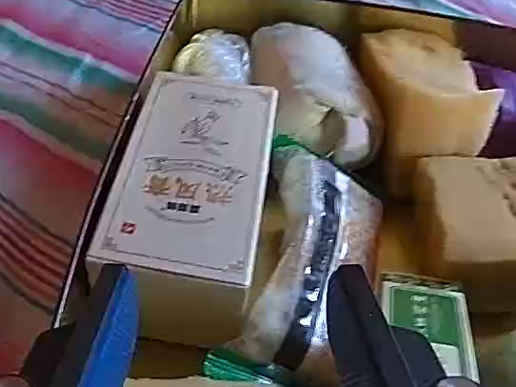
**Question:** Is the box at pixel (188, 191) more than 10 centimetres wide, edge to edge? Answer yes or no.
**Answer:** no

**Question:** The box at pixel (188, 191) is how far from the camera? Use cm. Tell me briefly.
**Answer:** Close to 19 centimetres.

